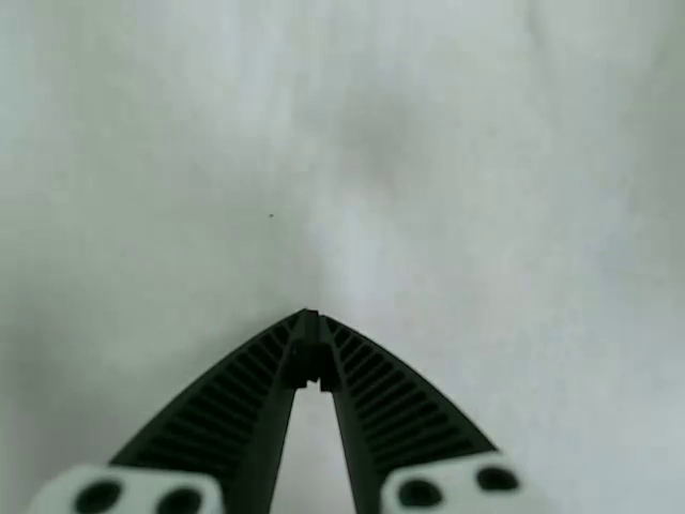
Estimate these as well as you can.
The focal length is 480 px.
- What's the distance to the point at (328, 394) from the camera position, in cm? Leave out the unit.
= 13.2
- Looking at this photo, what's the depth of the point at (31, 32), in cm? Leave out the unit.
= 12.8
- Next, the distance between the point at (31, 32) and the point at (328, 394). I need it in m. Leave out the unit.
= 0.125
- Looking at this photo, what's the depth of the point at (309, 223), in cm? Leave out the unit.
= 12.7
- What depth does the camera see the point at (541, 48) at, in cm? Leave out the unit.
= 11.4
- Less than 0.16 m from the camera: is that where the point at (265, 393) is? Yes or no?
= yes
